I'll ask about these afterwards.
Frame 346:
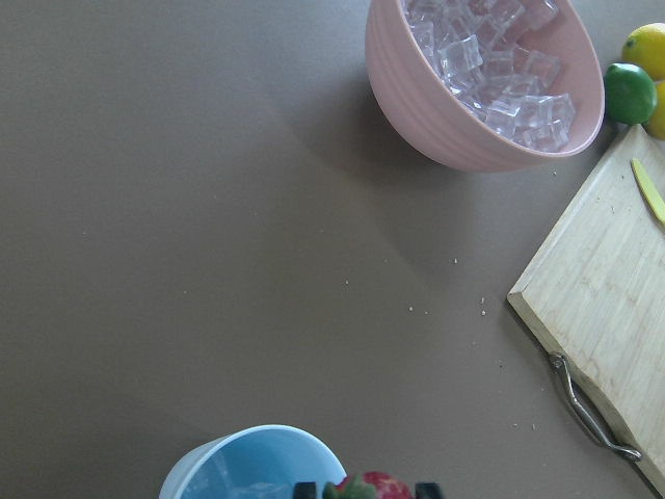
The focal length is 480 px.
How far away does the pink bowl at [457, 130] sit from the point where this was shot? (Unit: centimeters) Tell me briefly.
Close to 30.5 cm.
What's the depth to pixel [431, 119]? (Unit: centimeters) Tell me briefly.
I'd say 31.0 cm.
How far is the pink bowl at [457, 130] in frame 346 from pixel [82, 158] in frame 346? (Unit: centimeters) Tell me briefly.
They're about 22.3 cm apart.
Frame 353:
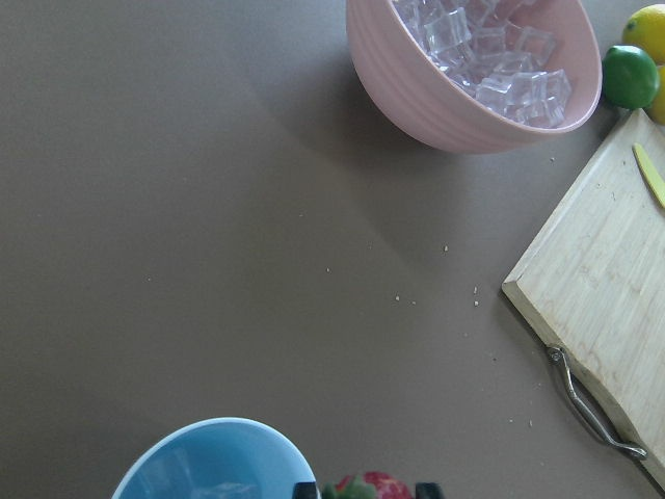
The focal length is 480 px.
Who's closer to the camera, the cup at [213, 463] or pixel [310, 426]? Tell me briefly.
Should be the cup at [213, 463].
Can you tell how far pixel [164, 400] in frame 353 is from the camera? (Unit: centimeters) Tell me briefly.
About 24.4 cm.
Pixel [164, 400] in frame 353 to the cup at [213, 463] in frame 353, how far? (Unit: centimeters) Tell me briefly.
4.1 cm or so.
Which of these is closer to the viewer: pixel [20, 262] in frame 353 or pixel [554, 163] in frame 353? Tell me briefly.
Pixel [20, 262] in frame 353, it seems.
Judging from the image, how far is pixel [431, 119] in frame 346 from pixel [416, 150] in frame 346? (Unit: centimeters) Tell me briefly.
That's roughly 8.8 cm.
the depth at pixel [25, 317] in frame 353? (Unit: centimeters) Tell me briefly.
That's 22.7 cm.
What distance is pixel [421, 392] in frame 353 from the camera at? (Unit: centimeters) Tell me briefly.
That's 31.5 cm.
